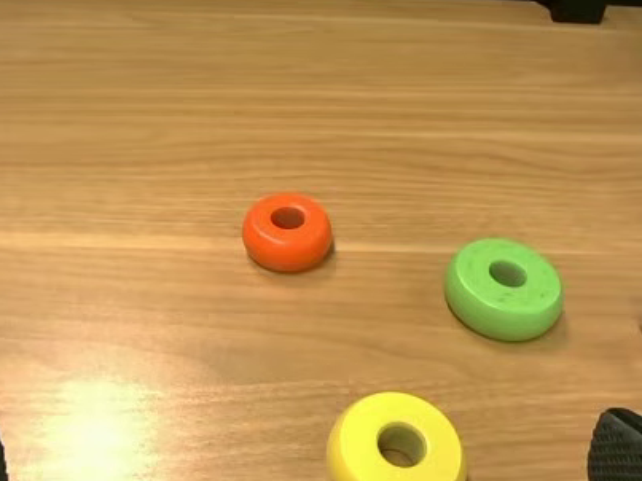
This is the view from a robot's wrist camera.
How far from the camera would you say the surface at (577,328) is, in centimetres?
29.2 centimetres
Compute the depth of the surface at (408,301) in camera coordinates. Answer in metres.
0.294 metres
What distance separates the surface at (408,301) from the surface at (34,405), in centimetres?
16.6 centimetres
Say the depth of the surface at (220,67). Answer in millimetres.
448 millimetres
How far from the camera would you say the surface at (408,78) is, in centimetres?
46.0 centimetres
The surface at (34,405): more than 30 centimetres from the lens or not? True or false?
false
